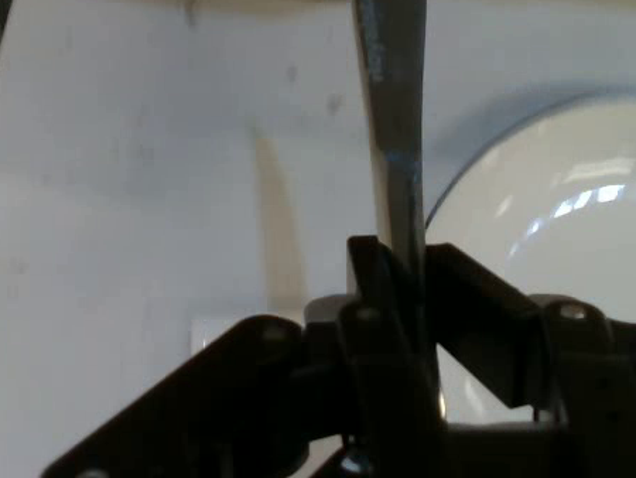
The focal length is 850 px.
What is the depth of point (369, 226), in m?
0.381
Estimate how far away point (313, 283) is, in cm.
37.6
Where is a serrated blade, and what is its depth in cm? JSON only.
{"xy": [376, 7], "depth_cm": 15.9}
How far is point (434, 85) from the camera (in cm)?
40.0
